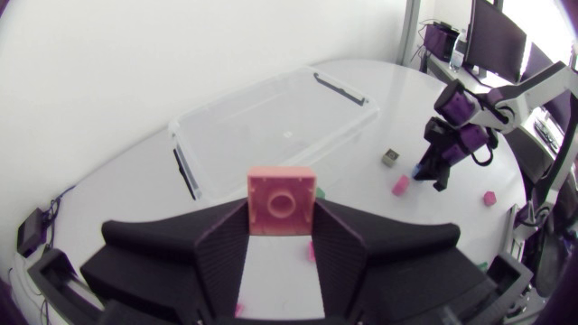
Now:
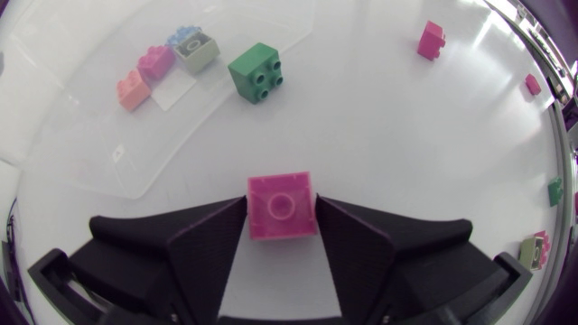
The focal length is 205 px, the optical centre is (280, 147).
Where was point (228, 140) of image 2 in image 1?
hidden
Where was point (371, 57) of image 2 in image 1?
[365, 195]
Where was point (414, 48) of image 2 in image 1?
[391, 189]
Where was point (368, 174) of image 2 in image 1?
hidden
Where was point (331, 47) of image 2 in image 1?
[348, 187]
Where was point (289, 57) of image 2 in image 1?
[328, 190]
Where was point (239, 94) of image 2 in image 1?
hidden
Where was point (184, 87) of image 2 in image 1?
hidden
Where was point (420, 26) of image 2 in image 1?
[403, 171]
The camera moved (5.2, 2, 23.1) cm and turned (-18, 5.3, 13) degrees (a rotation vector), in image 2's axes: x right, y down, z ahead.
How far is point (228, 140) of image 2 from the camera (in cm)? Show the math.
In image 1: hidden, so can't triangulate
Estimated depth ≈ 13.9 cm
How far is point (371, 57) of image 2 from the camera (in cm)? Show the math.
In image 1: (365, 195)
Lens distortion: too large to triangulate
Estimated depth ≈ 16.1 cm
